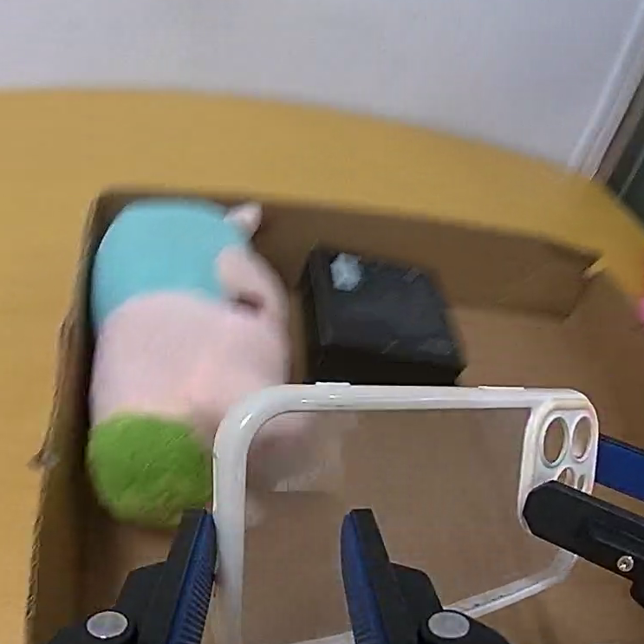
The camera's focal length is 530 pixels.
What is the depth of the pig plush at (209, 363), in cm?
24.3
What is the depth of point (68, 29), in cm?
56.8
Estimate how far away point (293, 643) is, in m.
0.12
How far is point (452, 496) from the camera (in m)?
0.15
